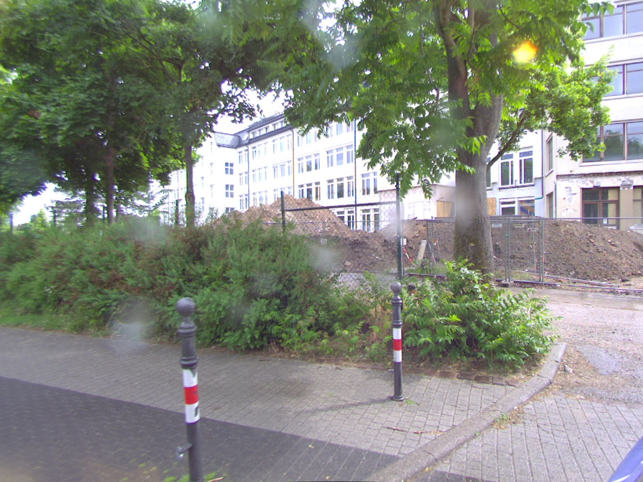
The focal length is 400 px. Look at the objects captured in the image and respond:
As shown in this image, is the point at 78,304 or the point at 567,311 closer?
the point at 78,304

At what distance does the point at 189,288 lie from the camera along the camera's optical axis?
588 centimetres

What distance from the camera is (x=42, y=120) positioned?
8.46m

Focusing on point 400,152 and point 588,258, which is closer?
point 400,152

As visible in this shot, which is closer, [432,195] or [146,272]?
[432,195]

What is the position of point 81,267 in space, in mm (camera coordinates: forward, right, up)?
(7007, -4092, -436)

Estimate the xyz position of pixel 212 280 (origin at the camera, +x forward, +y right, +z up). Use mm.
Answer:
(6085, -1633, -576)

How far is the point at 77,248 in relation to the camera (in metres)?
7.14

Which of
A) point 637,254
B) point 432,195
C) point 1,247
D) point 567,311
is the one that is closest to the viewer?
point 432,195

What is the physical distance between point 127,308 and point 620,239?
62.3 feet

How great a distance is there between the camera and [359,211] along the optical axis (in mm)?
49079

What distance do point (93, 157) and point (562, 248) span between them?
17.0 m

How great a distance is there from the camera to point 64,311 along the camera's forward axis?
6.87m

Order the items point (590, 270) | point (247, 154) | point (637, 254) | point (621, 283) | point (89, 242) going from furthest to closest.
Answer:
point (247, 154) > point (637, 254) > point (590, 270) > point (621, 283) > point (89, 242)

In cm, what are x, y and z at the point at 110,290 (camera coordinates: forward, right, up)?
(672, -346, -78)

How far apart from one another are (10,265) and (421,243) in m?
12.1

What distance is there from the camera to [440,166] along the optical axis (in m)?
4.09

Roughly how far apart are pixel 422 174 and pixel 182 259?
3.86 meters

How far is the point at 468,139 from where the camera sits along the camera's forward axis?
414cm

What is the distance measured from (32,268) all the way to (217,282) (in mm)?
4617

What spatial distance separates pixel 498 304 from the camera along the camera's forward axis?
861 centimetres

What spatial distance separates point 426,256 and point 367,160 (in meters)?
1.44

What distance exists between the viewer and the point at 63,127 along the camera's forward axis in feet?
27.4
